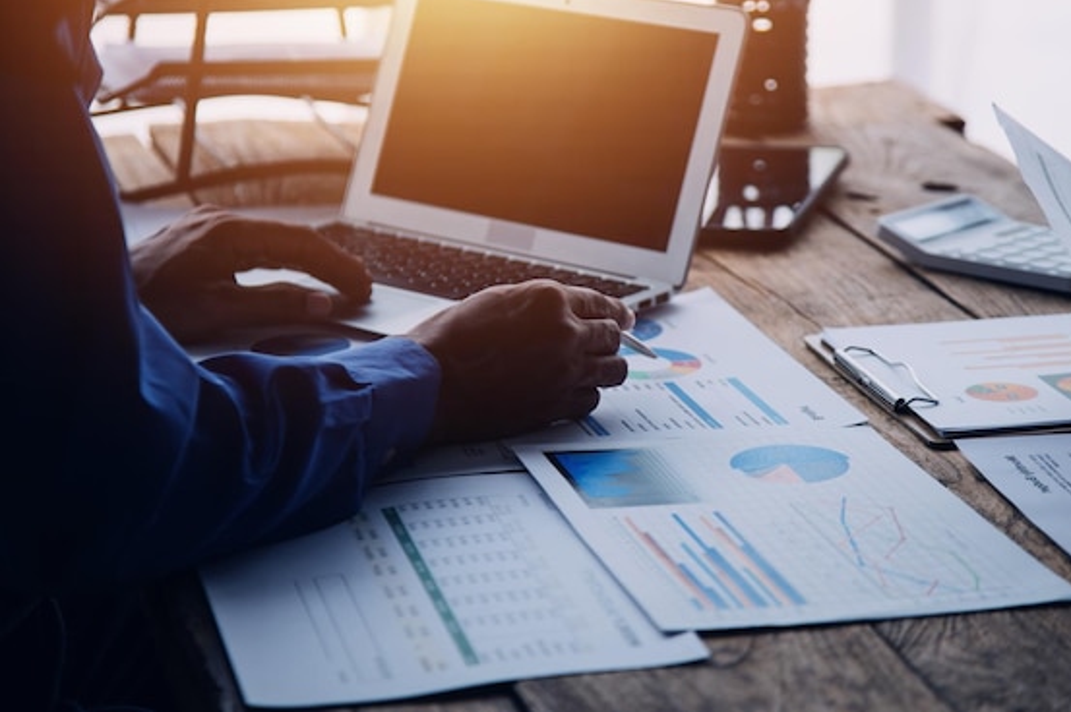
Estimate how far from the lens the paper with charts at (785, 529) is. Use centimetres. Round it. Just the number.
131

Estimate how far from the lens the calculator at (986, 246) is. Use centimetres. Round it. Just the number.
174

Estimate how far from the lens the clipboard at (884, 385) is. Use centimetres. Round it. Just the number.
148

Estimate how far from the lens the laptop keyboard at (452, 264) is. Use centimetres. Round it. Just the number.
168

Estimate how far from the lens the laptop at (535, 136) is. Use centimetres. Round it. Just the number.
171

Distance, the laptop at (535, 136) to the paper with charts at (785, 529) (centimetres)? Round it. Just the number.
49

